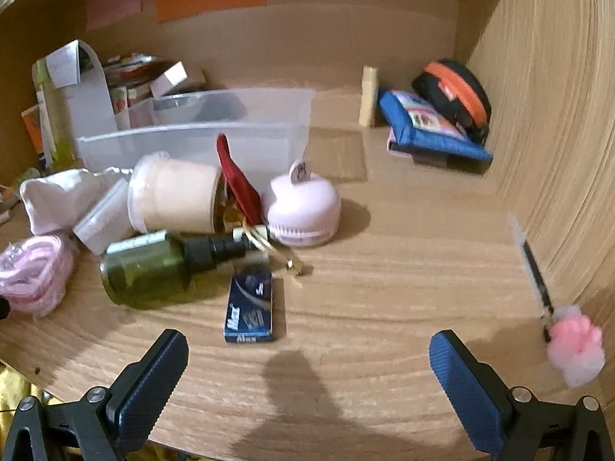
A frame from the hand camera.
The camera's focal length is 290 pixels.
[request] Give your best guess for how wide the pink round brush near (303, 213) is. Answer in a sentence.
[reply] The width across the pink round brush near (303, 213) works out to 0.062 m.
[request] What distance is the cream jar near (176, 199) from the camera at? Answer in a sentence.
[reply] The image puts the cream jar near (176, 199) at a depth of 0.188 m.
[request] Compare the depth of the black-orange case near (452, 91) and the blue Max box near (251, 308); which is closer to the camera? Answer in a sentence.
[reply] Between the black-orange case near (452, 91) and the blue Max box near (251, 308), the lens is nearest to the blue Max box.
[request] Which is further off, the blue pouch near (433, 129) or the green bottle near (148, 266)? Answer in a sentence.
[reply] Between the blue pouch near (433, 129) and the green bottle near (148, 266), the one lying at greater depth is the blue pouch.
